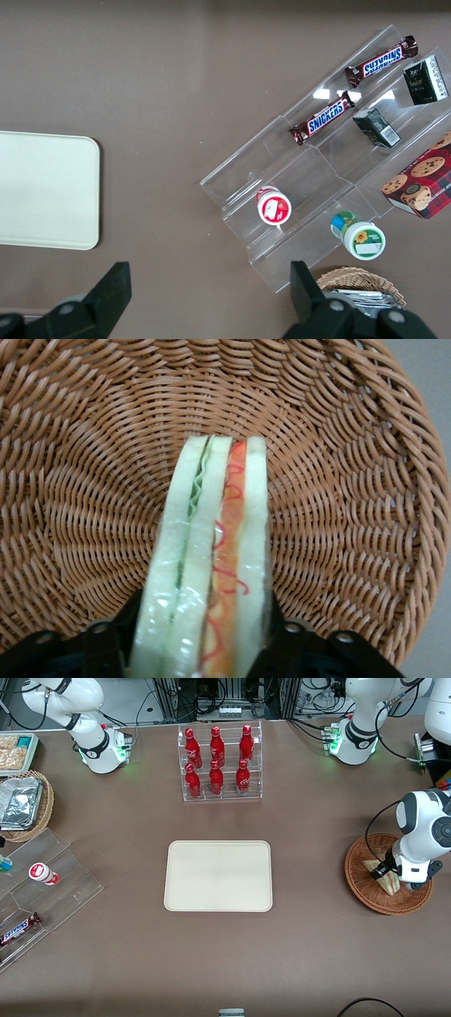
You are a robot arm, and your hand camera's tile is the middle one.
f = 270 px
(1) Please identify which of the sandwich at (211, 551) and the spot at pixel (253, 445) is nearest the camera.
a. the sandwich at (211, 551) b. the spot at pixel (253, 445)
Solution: a.
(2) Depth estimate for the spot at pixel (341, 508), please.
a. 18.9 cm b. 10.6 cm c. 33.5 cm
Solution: a.
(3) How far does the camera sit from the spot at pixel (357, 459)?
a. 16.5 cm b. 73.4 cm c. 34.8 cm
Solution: a.
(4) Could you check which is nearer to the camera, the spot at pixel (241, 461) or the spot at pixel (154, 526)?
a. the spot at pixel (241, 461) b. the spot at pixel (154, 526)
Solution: a.
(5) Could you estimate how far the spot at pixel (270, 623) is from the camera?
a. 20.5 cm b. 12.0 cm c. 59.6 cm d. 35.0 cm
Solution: b.
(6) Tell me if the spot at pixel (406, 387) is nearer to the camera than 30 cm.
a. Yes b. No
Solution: a.
